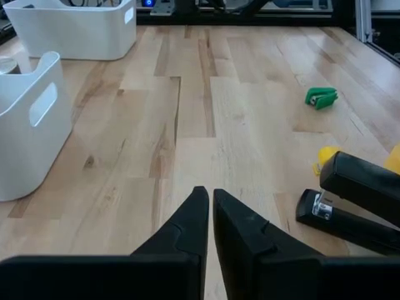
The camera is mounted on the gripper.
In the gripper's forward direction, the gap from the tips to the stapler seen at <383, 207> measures 5.9 centimeters.
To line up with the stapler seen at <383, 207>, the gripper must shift right.
